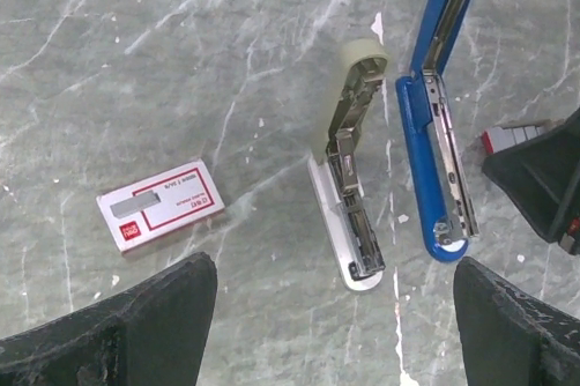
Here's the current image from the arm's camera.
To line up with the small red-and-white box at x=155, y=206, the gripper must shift left.
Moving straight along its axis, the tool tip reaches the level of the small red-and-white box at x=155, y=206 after 0.11 meters.
